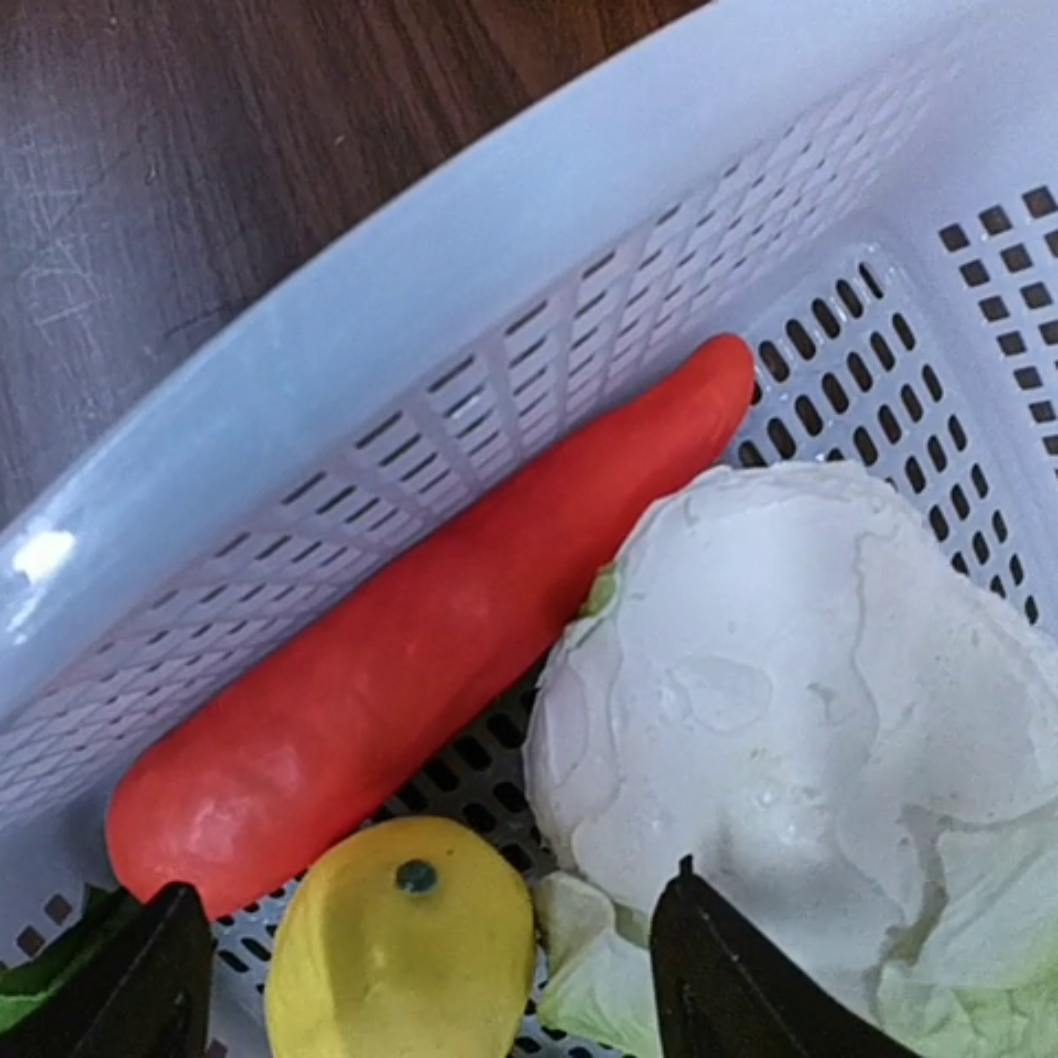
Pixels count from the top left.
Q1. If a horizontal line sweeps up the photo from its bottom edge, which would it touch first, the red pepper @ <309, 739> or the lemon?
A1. the lemon

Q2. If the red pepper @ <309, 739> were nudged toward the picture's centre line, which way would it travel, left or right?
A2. right

